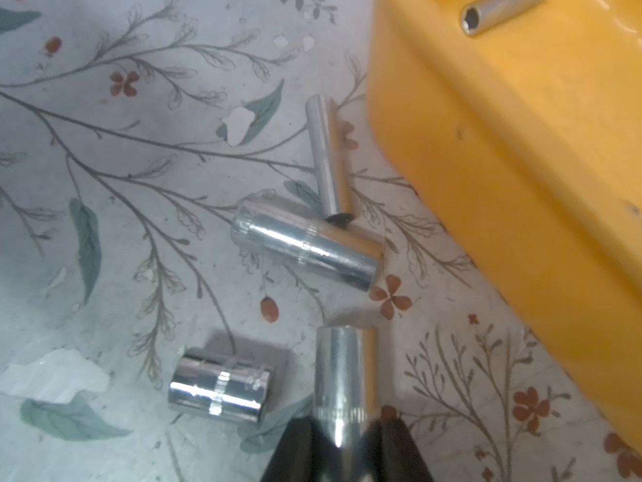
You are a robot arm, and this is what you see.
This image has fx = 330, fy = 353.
In this photo, the way the thin screw seen at (328,159) must go, left or right, to reach the short screw seen at (219,389) is left.
The vertical direction in the picture that takes the thin screw seen at (328,159) to the short screw seen at (219,389) is down.
Toward the short screw seen at (219,389), the thick screw seen at (306,243) must move in the image in this vertical direction: down.
